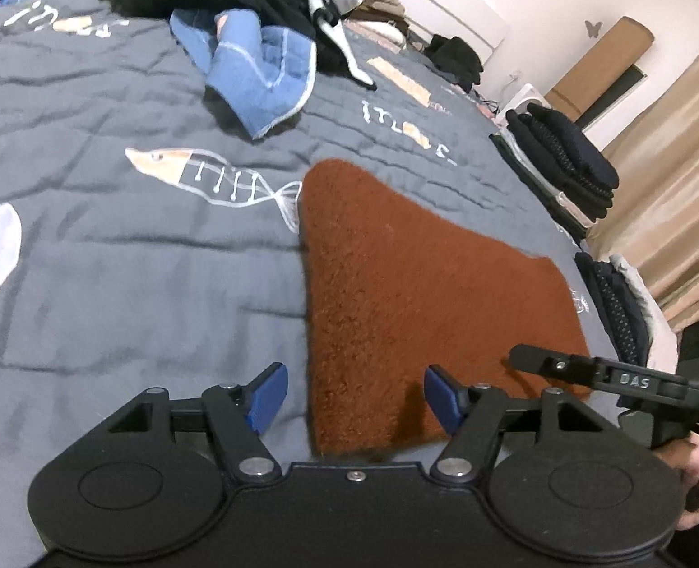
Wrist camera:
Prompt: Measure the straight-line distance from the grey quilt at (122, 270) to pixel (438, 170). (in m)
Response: 0.427 meters.

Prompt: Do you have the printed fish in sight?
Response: Yes.

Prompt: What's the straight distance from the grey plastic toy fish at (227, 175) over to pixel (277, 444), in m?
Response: This photo doesn't show any grey plastic toy fish.

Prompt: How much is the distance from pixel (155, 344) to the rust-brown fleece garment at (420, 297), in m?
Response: 0.154 meters.

